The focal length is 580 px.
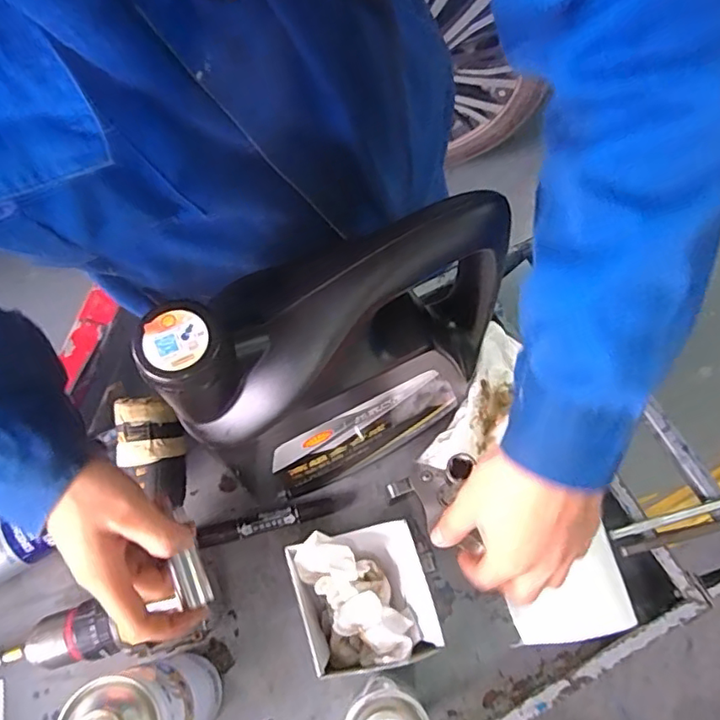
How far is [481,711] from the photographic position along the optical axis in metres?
0.474

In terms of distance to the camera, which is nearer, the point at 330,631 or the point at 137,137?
the point at 137,137

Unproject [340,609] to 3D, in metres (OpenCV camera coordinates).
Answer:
(-0.015, 0.189, 0.437)

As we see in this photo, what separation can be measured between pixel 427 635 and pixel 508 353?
251mm

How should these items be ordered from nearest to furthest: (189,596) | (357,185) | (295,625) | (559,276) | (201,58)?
(201,58) → (559,276) → (189,596) → (357,185) → (295,625)

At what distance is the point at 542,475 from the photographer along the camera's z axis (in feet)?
1.043

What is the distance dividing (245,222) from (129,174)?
100 mm

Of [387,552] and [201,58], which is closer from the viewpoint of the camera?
[201,58]

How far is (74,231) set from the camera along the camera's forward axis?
0.297 m

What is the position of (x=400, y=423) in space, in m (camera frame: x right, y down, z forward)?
(0.037, 0.057, 0.519)

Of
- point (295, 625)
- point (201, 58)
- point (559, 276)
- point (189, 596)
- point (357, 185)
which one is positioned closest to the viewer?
point (201, 58)

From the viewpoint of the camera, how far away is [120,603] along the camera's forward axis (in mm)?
343

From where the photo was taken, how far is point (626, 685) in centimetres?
108.7

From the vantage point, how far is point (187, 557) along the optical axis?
379mm

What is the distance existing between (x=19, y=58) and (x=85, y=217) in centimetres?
8.2

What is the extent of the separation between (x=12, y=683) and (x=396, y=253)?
19.10 inches

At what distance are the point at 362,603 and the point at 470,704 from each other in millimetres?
137

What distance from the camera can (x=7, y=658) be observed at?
0.477 meters

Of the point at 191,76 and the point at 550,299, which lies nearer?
the point at 191,76

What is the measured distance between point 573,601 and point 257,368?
1.072ft

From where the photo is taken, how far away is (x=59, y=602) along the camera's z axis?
0.519 meters

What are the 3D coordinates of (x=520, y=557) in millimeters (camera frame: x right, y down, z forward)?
(95, 118, 343)

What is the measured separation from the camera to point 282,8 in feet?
0.974
